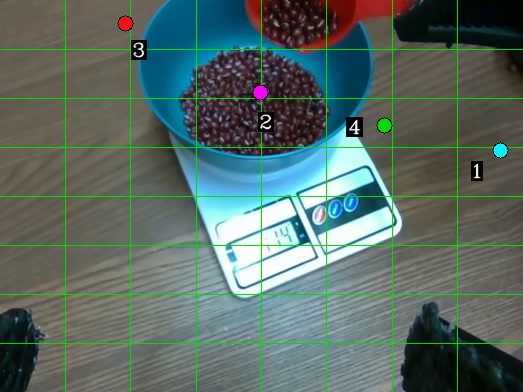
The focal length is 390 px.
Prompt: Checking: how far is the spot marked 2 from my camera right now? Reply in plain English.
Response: The distance from the camera to the spot marked 2 is 333 millimeters.

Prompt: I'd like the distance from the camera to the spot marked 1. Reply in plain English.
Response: The depth at the spot marked 1 is 380 millimeters.

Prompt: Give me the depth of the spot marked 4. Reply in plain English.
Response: The distance from the camera to the spot marked 4 comes out to 385 millimeters.

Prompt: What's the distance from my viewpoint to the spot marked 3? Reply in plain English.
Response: The distance between the lens and the spot marked 3 is 417 millimeters.

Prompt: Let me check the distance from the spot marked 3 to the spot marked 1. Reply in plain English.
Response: The estimated distance from the spot marked 1 to the spot marked 3 is 399 millimeters.

